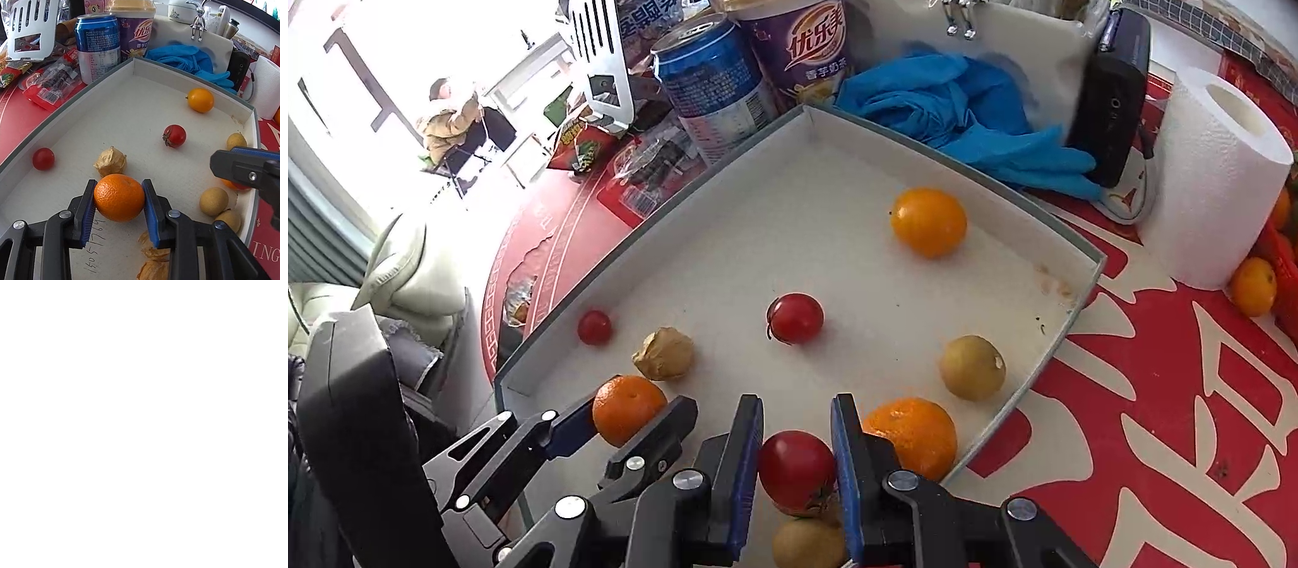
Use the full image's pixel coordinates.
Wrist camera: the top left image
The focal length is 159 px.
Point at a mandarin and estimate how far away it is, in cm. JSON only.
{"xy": [119, 198], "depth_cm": 9.0}
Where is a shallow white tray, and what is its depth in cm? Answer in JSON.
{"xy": [174, 68], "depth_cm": 20.4}
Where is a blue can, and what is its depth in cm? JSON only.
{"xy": [98, 46], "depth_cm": 17.8}
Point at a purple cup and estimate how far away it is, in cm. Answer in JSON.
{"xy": [135, 31], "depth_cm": 19.1}
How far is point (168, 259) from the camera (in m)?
0.084
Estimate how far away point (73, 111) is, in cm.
16.8
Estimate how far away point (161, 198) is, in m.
0.094
